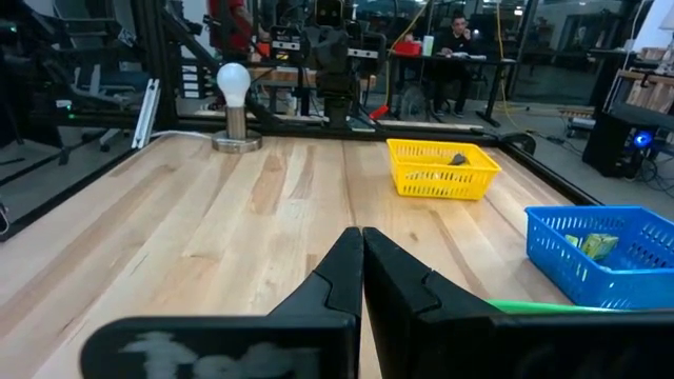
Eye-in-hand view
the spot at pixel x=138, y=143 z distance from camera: 63 centimetres
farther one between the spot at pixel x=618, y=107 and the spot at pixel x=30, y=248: The spot at pixel x=618, y=107
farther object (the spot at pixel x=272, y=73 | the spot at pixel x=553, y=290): The spot at pixel x=272, y=73
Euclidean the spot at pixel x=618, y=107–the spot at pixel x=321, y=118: 344 centimetres
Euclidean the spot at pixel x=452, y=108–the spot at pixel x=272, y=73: 279 centimetres
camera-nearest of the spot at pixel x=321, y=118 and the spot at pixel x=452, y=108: The spot at pixel x=321, y=118
